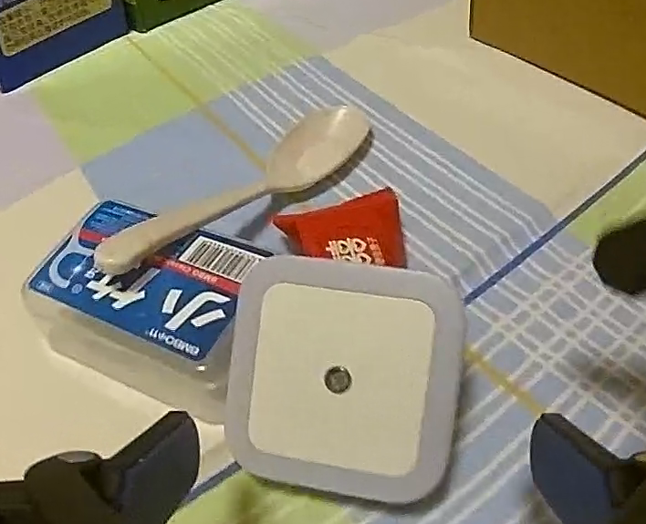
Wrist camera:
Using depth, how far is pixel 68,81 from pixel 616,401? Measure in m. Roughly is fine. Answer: approx 0.33 m
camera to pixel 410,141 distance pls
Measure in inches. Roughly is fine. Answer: I'd estimate 12 in.
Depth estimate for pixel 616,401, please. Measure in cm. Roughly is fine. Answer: Close to 21 cm.
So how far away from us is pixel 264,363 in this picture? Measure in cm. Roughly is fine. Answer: About 19 cm from the camera.
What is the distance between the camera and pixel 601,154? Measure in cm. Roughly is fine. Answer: The depth is 30 cm.
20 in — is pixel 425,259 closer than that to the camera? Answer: Yes
